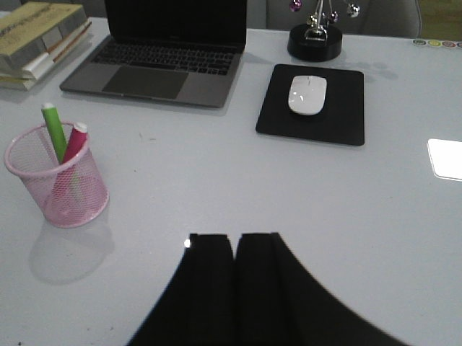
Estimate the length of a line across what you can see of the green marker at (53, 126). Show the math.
True span ~ 6.2 cm
Edge pixels: (46, 103), (64, 155)
Apparent span = sqrt((64 - 46)**2 + (155 - 103)**2) = 55 px
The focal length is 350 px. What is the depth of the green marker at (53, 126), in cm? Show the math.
Distance = focal length * true span / apparent span = 350 * 6.2 / 55 = 39.5 cm
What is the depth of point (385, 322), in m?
0.349
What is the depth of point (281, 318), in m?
0.080
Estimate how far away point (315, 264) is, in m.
0.395
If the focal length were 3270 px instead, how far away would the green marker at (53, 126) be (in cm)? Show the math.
Distance = focal length * true span / apparent span = 3270 * 6.2 / 55 = 368.6 cm
